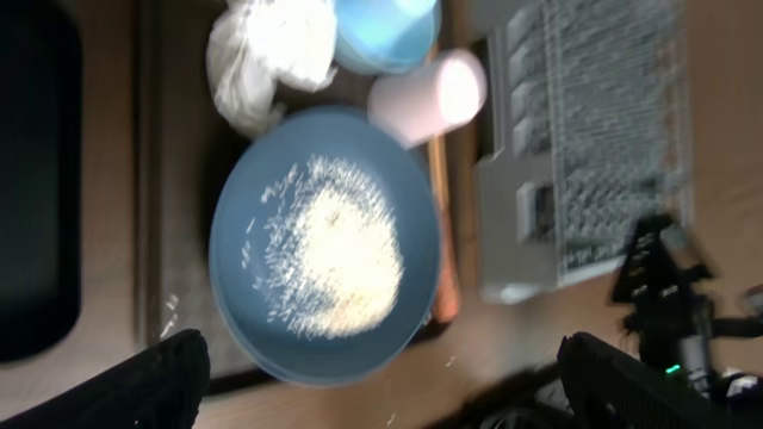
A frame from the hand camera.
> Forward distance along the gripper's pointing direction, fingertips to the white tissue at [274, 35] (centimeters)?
23.6 centimeters
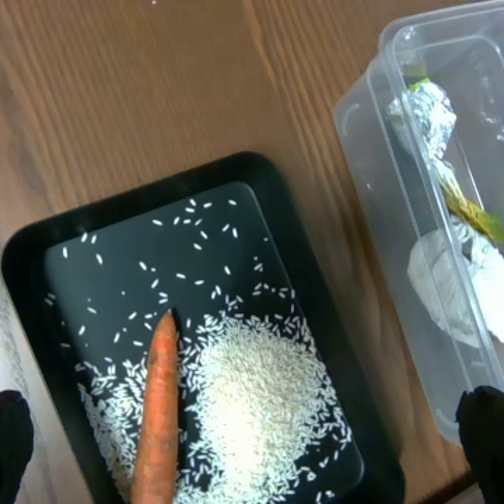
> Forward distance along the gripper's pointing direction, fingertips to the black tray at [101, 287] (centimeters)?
19.5 centimeters
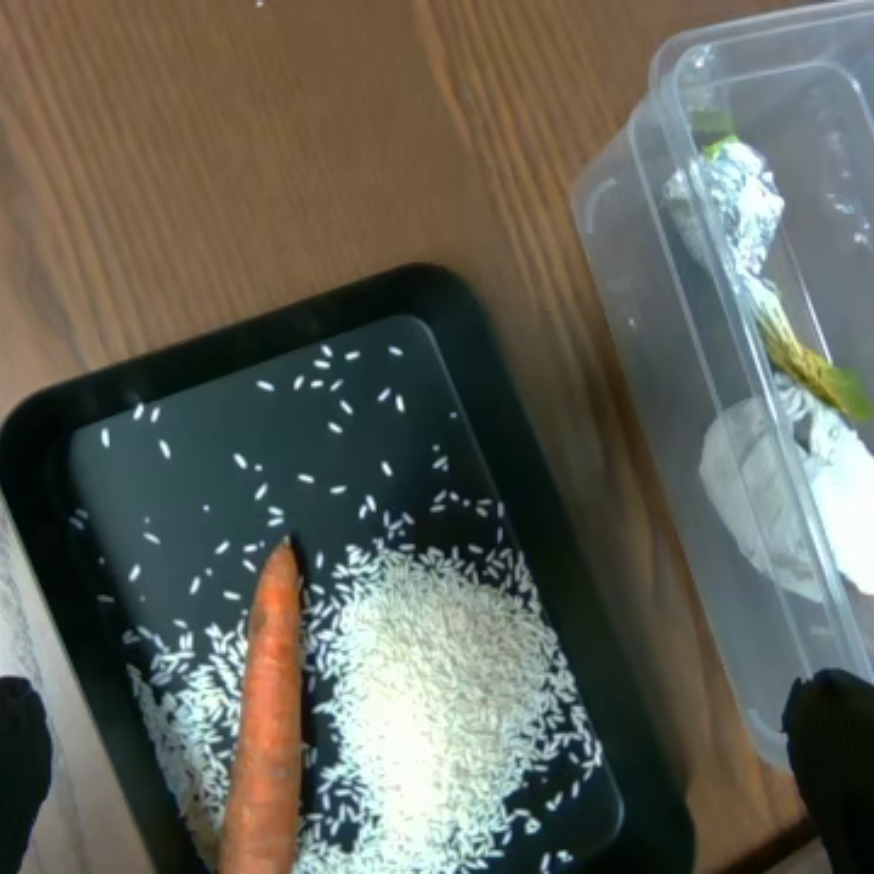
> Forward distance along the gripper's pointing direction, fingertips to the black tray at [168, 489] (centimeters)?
19.6 centimeters
